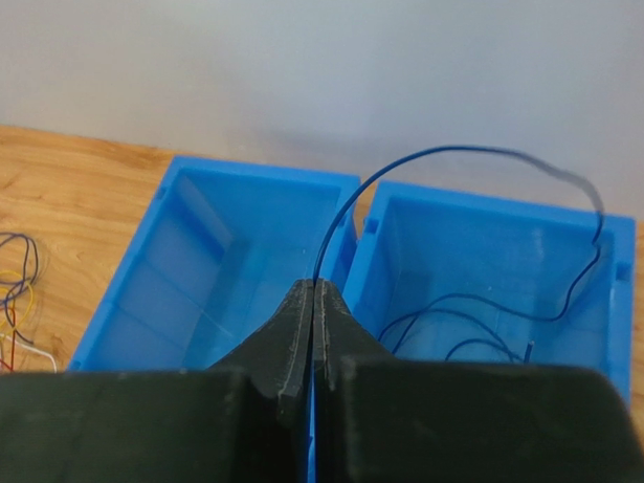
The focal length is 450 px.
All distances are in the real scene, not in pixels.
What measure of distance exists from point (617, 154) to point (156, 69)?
377 mm

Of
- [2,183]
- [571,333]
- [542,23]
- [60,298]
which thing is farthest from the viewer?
[2,183]

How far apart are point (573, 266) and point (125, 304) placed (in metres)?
0.303

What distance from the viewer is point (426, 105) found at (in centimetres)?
33.7

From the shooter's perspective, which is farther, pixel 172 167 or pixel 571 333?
pixel 172 167

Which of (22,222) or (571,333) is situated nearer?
(571,333)

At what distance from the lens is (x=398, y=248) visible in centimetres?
35.0

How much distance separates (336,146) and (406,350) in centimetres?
19.1

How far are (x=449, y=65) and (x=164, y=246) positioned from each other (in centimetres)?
24.2

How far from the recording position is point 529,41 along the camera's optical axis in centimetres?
26.8

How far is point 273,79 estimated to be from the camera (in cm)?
36.3

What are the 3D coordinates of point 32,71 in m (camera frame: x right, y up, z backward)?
(-0.304, 0.179, -0.463)

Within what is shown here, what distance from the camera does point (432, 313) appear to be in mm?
365

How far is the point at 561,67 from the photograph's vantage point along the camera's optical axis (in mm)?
277

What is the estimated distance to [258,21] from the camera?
1.040ft

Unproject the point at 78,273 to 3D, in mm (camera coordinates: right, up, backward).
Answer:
(-251, -33, -456)

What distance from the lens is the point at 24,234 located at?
496 millimetres

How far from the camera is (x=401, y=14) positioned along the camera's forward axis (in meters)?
0.278

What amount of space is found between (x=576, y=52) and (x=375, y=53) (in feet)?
0.403

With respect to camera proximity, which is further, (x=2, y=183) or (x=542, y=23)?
(x=2, y=183)

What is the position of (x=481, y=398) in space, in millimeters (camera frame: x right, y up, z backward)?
(11, -11, -33)

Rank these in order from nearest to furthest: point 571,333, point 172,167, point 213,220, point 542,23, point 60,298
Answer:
point 542,23
point 571,333
point 172,167
point 213,220
point 60,298

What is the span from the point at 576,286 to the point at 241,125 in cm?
31.4
